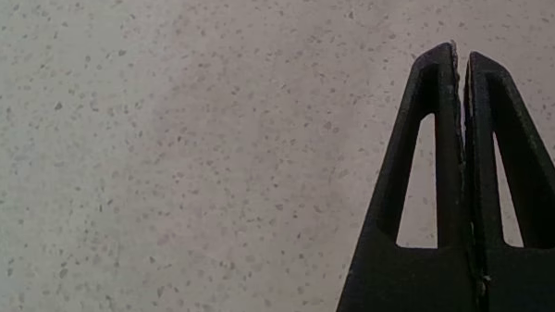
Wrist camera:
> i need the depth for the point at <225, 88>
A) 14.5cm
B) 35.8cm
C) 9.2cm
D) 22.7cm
B) 35.8cm
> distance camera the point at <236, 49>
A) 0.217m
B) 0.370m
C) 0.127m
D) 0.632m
B) 0.370m
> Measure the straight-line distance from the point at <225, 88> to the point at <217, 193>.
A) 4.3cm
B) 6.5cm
B) 6.5cm
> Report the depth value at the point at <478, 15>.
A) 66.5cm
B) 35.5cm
B) 35.5cm
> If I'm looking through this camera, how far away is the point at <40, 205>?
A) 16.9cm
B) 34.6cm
B) 34.6cm
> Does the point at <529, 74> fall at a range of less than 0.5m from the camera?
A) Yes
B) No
A) Yes
